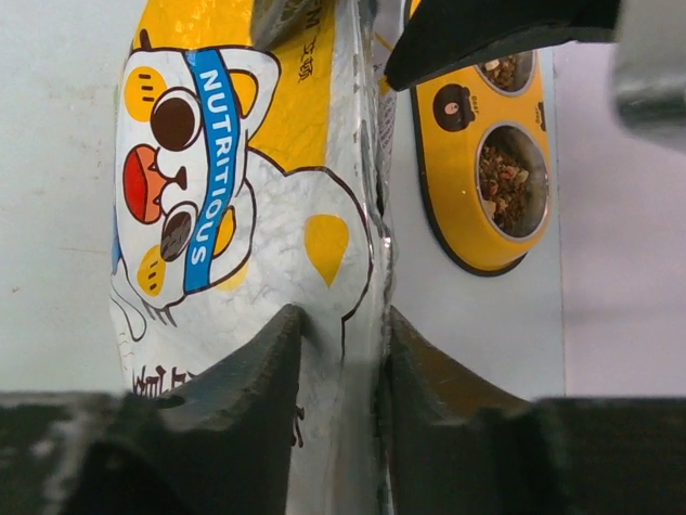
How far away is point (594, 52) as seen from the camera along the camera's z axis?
2.181 ft

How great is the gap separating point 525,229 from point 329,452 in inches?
19.44

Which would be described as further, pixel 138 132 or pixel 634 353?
pixel 634 353

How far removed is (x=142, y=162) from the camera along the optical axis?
0.662 ft

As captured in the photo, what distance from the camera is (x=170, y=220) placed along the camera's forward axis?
0.191 meters

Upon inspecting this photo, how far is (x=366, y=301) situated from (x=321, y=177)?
0.138 ft

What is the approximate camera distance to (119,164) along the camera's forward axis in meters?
0.210

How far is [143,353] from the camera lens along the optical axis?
212 mm

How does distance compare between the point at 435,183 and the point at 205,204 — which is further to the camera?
the point at 435,183

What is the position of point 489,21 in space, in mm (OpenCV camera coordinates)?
(49, -79, 155)

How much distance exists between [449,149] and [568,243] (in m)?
0.293

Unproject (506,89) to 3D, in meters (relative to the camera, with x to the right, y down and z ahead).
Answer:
(0.197, -0.202, 0.561)

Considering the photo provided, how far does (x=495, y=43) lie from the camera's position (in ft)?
0.513

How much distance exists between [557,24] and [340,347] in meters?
0.114

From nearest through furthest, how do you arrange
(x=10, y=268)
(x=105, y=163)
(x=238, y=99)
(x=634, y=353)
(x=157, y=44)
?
(x=238, y=99) → (x=157, y=44) → (x=10, y=268) → (x=105, y=163) → (x=634, y=353)

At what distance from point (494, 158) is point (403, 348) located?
495 mm

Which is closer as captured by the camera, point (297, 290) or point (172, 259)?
point (297, 290)

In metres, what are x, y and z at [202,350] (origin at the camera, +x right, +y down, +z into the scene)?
(-0.054, 0.036, 0.180)

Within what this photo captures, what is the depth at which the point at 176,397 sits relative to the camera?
7.8cm

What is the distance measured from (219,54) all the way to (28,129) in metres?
0.208

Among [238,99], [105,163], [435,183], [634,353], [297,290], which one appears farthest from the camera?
[634,353]

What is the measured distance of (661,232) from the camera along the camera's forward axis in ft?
1.909

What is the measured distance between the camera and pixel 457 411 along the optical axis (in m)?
0.069
